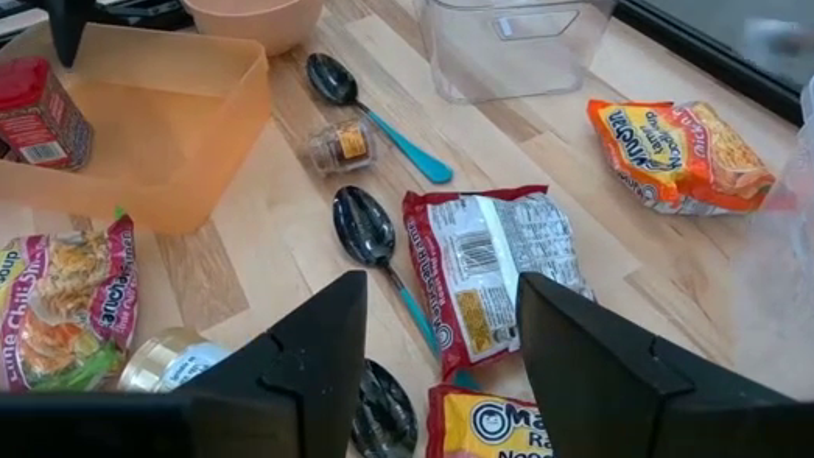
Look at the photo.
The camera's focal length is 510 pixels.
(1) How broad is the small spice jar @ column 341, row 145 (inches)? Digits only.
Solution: 2.2
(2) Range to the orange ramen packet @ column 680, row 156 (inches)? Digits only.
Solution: 14.7
